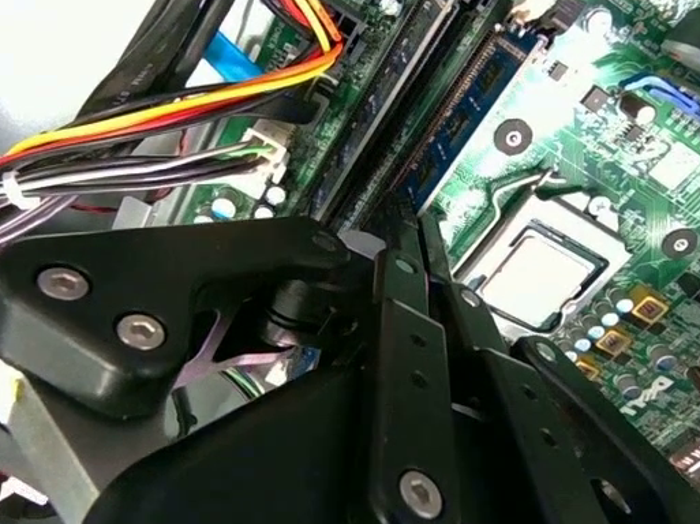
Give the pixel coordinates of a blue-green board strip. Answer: x=472, y=109
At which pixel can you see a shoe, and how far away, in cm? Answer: No shoe visible.
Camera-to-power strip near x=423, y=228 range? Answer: Power strip not visible.
